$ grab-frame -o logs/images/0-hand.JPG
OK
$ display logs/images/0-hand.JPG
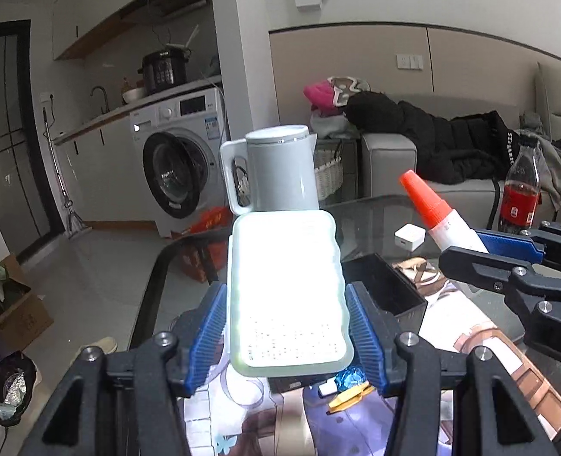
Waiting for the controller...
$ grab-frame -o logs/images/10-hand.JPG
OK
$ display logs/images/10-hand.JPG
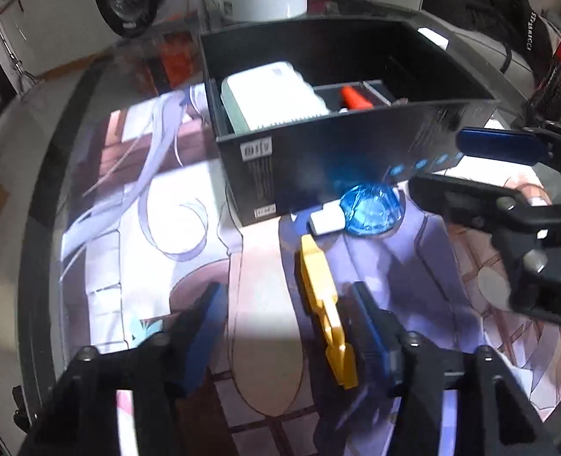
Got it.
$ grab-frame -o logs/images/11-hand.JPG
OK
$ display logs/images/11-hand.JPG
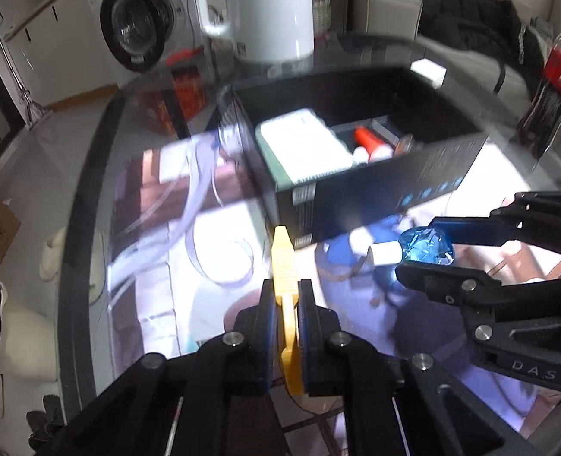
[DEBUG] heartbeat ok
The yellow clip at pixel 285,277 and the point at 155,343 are 112 millimetres apart.
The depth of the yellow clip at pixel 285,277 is 125 millimetres.
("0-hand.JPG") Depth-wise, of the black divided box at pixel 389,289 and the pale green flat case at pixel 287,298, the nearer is the pale green flat case.
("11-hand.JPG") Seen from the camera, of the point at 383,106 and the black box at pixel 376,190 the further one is the point at 383,106.
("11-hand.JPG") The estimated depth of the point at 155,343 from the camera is 158 millimetres.
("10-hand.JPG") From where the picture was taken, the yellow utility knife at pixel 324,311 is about 114 millimetres away.
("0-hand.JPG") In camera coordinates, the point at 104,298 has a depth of 1137 millimetres.
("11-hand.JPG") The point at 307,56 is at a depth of 384 millimetres.
